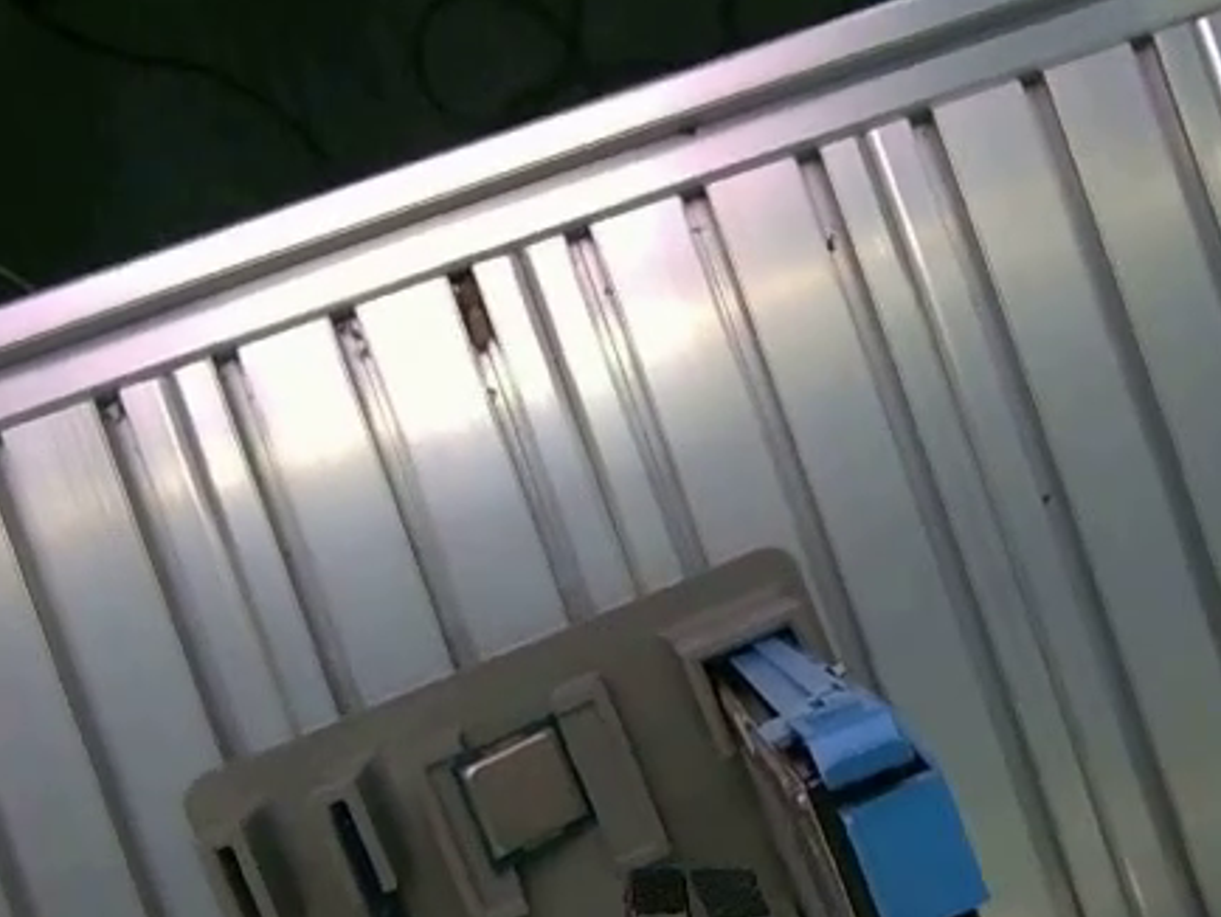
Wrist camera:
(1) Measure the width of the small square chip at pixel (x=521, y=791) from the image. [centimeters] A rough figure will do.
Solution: A grasp on the small square chip at pixel (x=521, y=791) requires a jaw opening of about 3 centimeters.
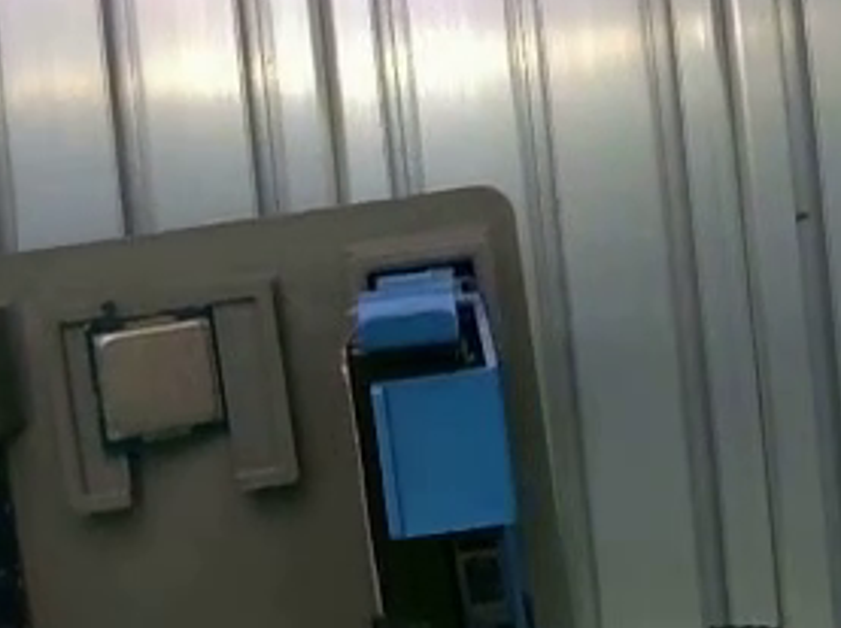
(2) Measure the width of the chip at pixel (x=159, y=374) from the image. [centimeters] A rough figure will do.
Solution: A grasp on the chip at pixel (x=159, y=374) requires a jaw opening of about 3 centimeters.
